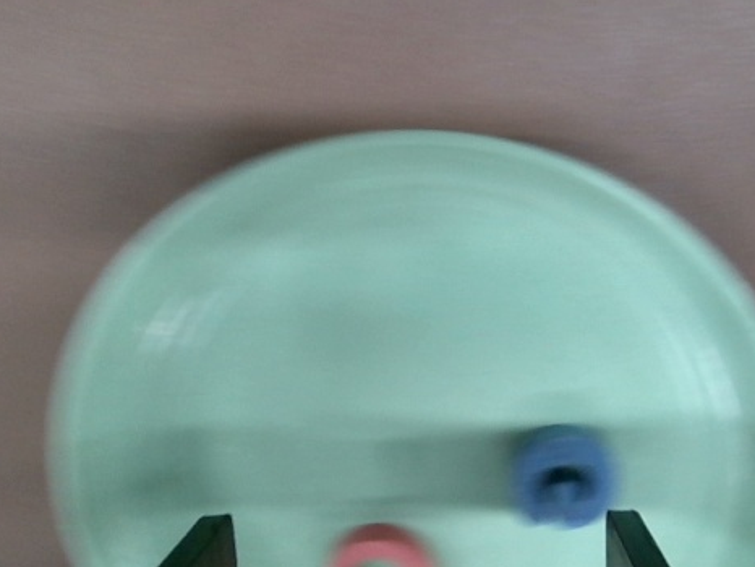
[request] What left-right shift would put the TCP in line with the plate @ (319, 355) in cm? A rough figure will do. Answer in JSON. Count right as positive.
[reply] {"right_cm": -3}
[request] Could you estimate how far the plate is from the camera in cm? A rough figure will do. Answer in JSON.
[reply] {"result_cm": 18}
